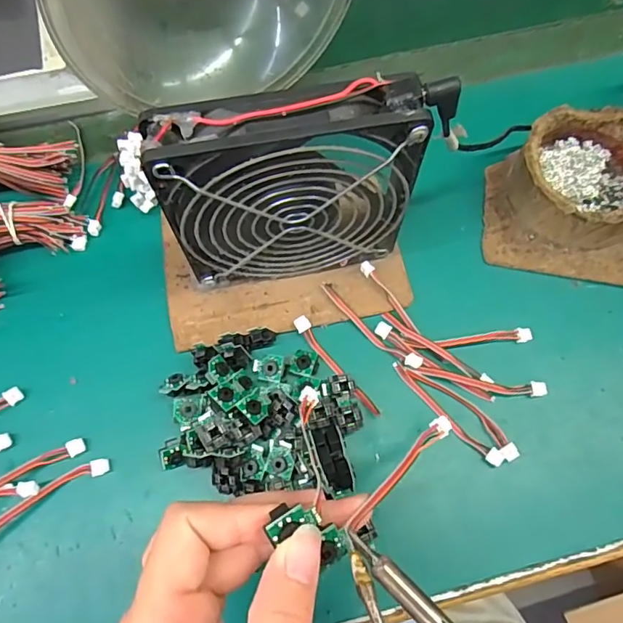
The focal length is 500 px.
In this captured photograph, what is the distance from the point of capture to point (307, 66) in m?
0.337

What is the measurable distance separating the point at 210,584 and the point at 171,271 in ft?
0.624

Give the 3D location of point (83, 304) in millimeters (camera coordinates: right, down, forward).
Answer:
(-140, -4, 304)

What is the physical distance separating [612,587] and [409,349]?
746 mm

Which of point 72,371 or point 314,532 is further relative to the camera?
point 72,371

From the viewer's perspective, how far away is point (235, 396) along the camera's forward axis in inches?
10.26

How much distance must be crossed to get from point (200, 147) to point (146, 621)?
0.165 metres

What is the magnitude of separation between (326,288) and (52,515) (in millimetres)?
193

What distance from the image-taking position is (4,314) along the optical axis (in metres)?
0.301

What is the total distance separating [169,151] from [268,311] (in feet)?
0.406

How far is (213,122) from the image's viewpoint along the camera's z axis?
20.1cm

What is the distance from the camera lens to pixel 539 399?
28.0 cm

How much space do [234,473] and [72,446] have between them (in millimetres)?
90

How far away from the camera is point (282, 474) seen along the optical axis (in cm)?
25.4

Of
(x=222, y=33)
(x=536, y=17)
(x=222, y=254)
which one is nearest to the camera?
(x=222, y=254)

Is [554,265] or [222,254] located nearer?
[222,254]

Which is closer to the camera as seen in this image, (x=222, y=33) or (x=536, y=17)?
(x=222, y=33)

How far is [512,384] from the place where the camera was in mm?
284

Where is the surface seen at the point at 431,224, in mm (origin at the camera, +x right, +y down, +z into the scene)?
(77, -56, 320)

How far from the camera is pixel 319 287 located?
0.302 m

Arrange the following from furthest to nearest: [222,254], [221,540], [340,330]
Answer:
[340,330], [222,254], [221,540]

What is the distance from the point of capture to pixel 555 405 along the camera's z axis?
0.279 metres

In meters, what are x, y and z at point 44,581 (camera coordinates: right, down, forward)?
(-0.132, 0.134, 0.246)
